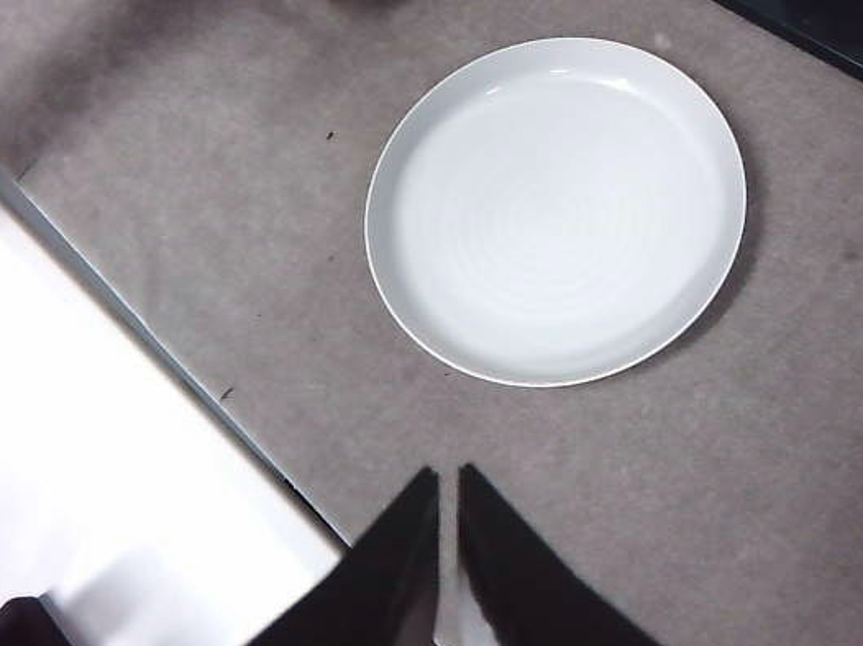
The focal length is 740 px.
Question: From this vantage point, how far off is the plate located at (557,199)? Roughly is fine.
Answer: Depth: 15 inches.

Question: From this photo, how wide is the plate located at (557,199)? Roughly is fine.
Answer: Just about 7 inches.

